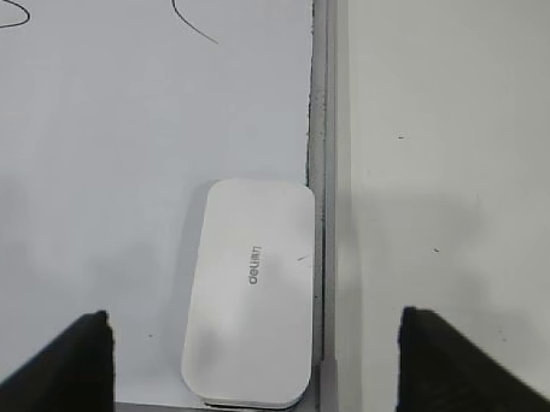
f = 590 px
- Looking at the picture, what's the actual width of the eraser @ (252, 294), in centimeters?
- 6.1cm.
